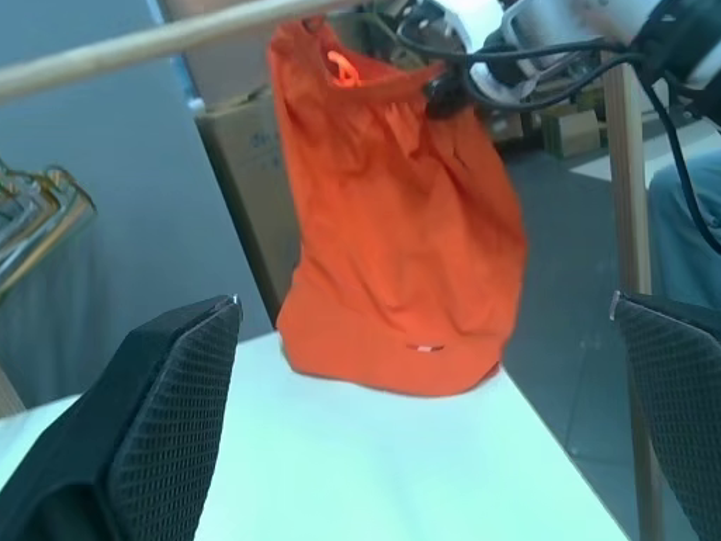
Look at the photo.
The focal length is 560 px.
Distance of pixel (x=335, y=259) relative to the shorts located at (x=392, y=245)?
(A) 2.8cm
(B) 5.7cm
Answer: (B) 5.7cm
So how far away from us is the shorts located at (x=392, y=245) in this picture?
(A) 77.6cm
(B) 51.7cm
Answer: (B) 51.7cm
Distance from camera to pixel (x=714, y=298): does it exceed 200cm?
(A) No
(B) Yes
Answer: (A) No
